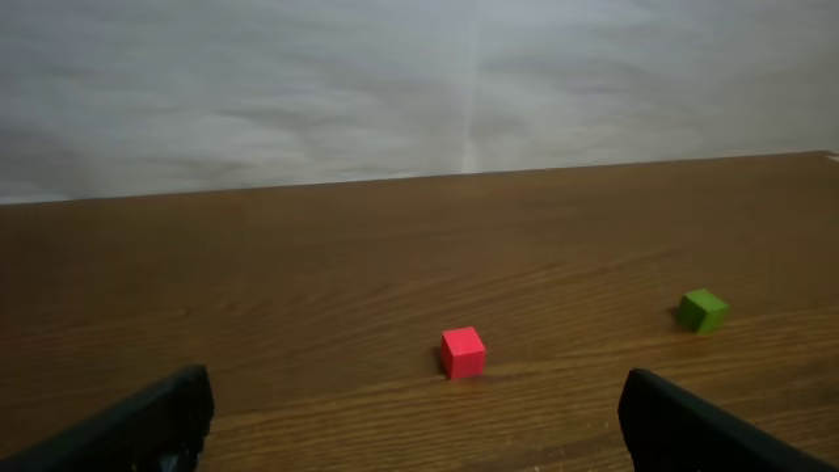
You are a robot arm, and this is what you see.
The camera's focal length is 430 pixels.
- depth reading for the red cube located at (462, 353) (centimeters): 31.0
- required lateral move for the red cube located at (462, 353): right
